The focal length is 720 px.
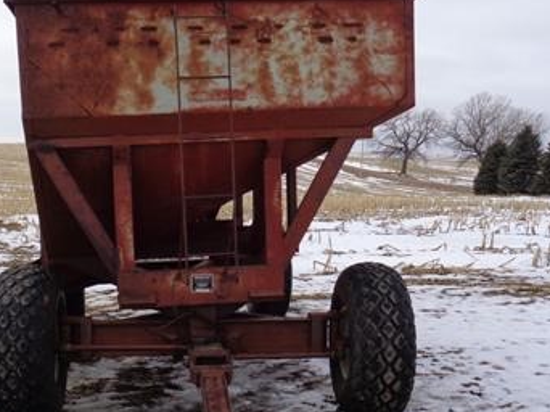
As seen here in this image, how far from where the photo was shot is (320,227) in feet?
52.9

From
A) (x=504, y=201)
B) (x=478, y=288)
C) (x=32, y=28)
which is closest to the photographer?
(x=32, y=28)

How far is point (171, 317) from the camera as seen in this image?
4.69m

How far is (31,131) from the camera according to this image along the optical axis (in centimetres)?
390

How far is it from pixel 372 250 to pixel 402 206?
10667 mm

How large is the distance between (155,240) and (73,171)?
4.35ft

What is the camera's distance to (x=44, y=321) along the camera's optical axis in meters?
3.87

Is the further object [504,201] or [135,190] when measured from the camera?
[504,201]

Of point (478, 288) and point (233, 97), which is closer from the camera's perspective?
point (233, 97)

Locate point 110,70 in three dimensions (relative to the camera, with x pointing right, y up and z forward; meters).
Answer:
(-0.91, 0.75, 3.95)

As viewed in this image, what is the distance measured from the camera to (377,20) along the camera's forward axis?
4.25 metres

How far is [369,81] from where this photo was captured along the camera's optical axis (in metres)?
4.27

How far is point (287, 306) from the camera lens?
23.9ft

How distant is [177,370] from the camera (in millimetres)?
5611

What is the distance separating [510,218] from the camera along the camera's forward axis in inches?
728

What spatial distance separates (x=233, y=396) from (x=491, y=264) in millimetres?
7398

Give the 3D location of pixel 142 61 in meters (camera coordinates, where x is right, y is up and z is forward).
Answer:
(-0.74, 0.79, 3.99)

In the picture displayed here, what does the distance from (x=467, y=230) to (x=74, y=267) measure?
468 inches

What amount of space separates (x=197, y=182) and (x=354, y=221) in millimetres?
13676

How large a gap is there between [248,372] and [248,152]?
1987 millimetres

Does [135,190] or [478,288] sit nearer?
[135,190]

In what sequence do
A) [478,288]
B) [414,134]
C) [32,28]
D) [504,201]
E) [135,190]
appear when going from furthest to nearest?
[414,134] > [504,201] > [478,288] > [135,190] > [32,28]

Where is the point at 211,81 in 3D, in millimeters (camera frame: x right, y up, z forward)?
(-360, 693, 4069)
